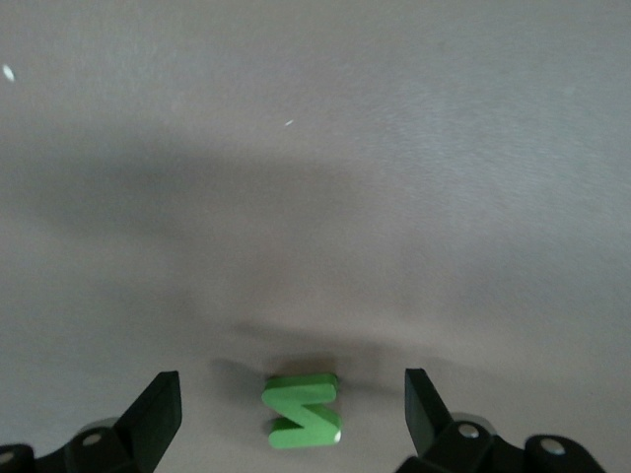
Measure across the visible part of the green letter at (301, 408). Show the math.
Actual span ≈ 3.1 cm
Endpoints: (299, 374), (304, 447)
Span in pixels = √((304 − 299)² + (447 − 374)²) = 73 px
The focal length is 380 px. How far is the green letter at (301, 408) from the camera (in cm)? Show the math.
Distance from the camera = focal length × actual span / span in pixels = 380 × 3.1 / 73 = 16.1 cm
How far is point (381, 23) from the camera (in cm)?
14.0
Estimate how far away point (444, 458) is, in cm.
9.1
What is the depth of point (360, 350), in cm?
16.3
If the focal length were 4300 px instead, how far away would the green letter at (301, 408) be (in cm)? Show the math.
Distance from the camera = focal length × actual span / span in pixels = 4300 × 3.1 / 73 = 182.6 cm
